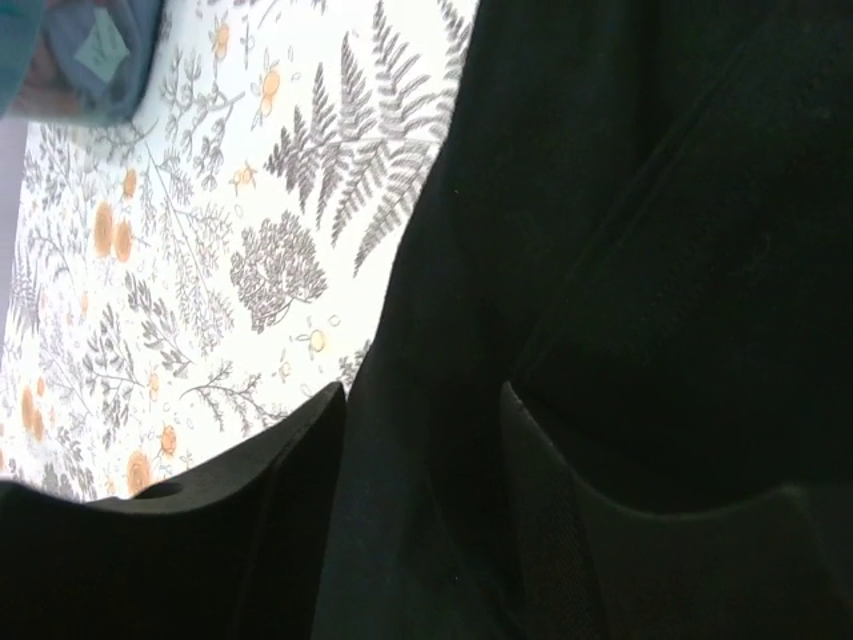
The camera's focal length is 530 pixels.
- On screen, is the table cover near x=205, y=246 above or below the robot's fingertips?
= above
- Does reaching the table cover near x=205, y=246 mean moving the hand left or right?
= left
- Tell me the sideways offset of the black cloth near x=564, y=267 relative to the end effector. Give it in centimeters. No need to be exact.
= right: 4
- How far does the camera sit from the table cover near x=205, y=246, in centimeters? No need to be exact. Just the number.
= 28
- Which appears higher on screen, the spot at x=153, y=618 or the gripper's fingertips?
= the gripper's fingertips
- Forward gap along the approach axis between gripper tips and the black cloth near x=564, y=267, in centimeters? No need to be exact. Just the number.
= 2
